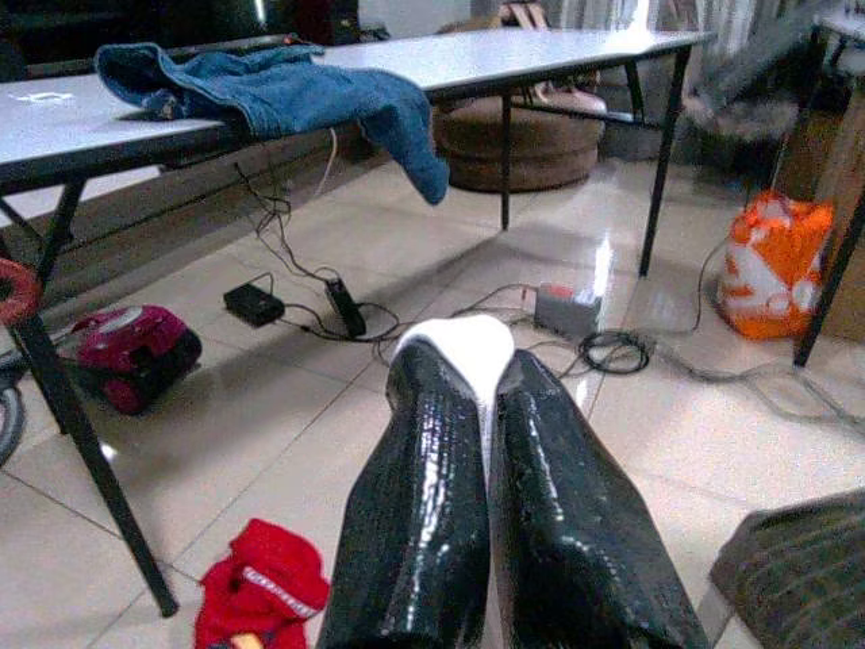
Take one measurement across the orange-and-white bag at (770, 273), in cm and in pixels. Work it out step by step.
Physical span ~ 34.3 cm
Endpoints: (759, 340), (785, 196)
Span in pixels = sqrt((785 - 759)**2 + (340 - 196)**2) = 146 px
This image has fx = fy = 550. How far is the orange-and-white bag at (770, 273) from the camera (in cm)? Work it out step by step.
Depth = focal length * physical span / span in pixels = 550 * 34.3 / 146 = 129.2 cm
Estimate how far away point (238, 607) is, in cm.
75.4
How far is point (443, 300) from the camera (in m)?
1.491
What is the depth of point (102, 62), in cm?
57.5
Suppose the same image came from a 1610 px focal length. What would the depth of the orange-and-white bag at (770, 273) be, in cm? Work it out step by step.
Depth = focal length * physical span / span in pixels = 1610 * 34.3 / 146 = 378.2 cm
